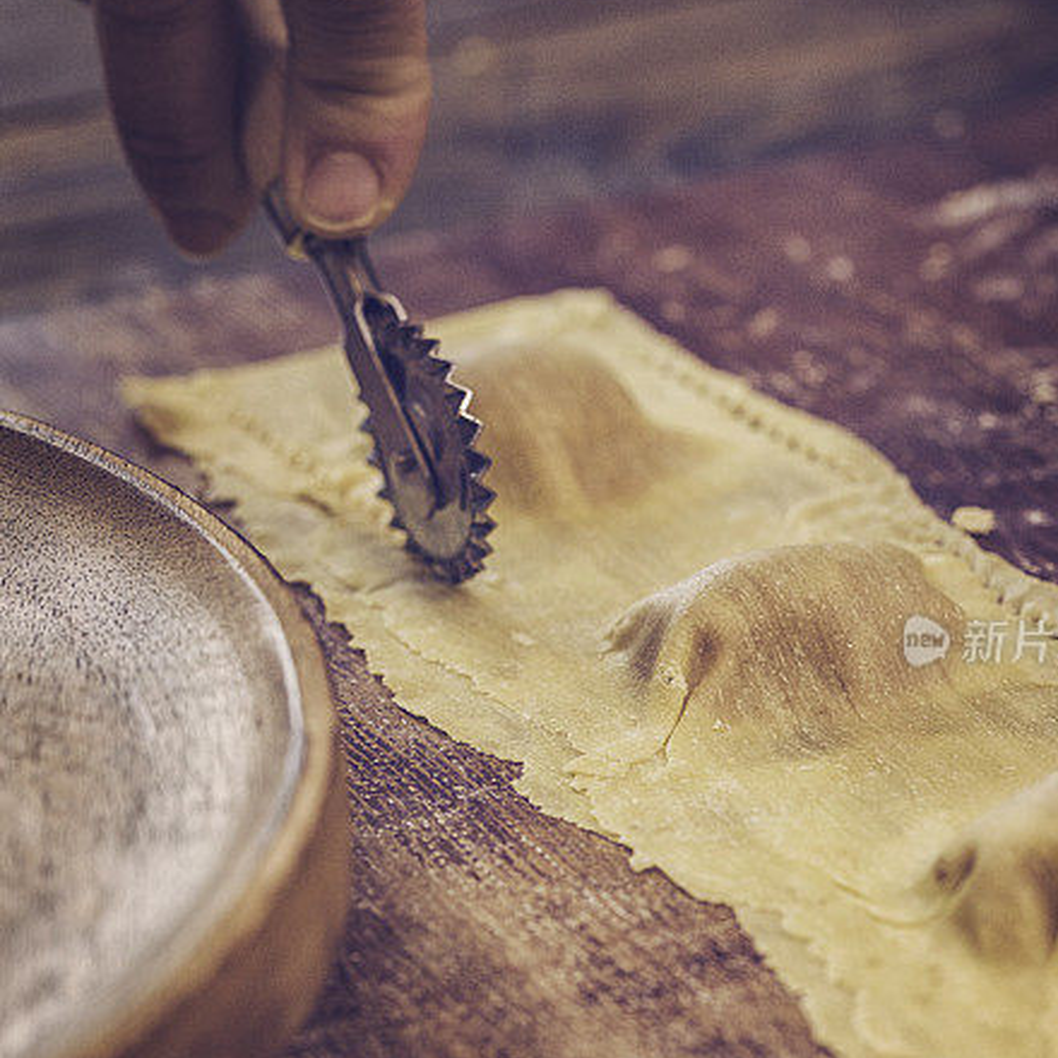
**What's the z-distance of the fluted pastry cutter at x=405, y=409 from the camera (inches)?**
13.7

